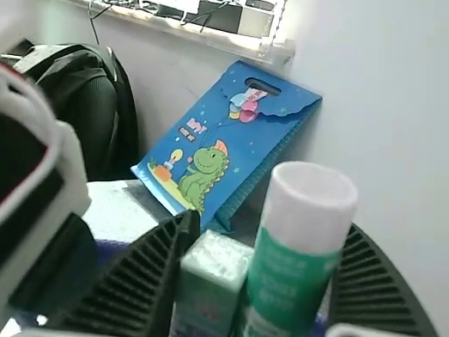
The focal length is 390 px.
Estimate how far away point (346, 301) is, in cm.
8.6
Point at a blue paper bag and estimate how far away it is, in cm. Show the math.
Position in the image: (227, 146)
Edges: (172, 212), (270, 74)
Apparent size = sqrt((270 - 172)^2 + (212 - 74)^2) = 169 px
Real size: about 26.6 cm
Distance = focal length * real size / apparent size = 390 * 26.6 / 169 = 61.4 cm
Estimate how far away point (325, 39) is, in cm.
55.0
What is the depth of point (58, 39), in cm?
149.9
